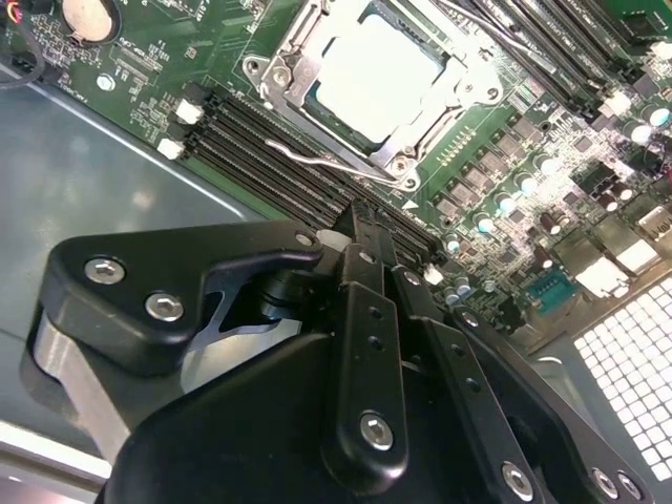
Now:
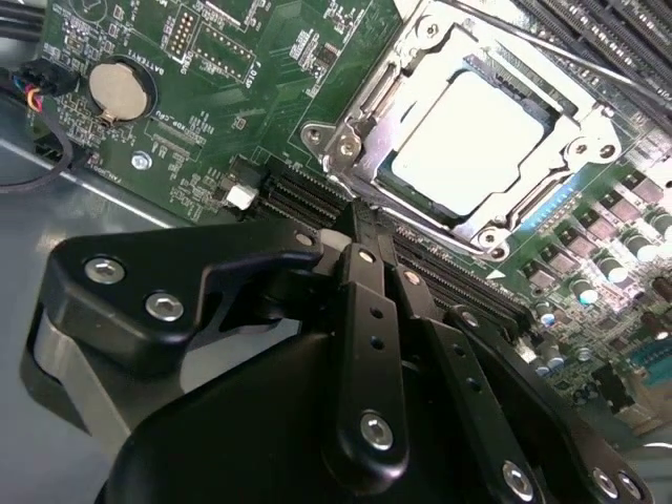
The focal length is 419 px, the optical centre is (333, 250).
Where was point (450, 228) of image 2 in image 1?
[367, 155]
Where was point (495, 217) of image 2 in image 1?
[405, 148]
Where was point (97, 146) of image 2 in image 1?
[67, 67]
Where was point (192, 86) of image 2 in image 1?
[151, 17]
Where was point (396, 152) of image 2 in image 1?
[319, 82]
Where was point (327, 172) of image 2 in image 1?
[263, 100]
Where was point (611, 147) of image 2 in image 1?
[495, 90]
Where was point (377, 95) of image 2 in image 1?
[303, 30]
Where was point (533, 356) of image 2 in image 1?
[441, 278]
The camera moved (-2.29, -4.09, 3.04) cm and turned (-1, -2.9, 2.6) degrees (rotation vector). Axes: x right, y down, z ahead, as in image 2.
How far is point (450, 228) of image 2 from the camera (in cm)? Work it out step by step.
In image 1: (367, 155)
Lens distortion: small
With the camera's turn undone = (367, 155) rotated by (1, 2.9, -2.6) degrees = (384, 145)
Shift in y = 145 − 228 = -83 px
Pixels from centre = 145 − 250 = -105 px
Depth = (focal length × move down − pixels from centre × move ahead) ÷ shift = (419 × (-4.09) − (-105) × 3.04) ÷ (-83) = (-1713.71 − (-319.2)) ÷ (-83) = -1394.51 ÷ (-83) = 16.8 cm
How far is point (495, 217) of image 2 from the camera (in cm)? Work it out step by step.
In image 1: (405, 148)
Lens distortion: small
With the camera's turn undone = (405, 148) rotated by (1, 2.9, -2.6) degrees = (422, 135)
Shift in y = 135 − 217 = -82 px
Pixels from centre = 135 − 250 = -115 px
Depth = (focal length × move down − pixels from centre × move ahead) ÷ shift = (419 × (-4.09) − (-115) × 3.04) ÷ (-82) = (-1713.71 − (-349.6)) ÷ (-82) = -1364.11 ÷ (-82) = 16.6 cm
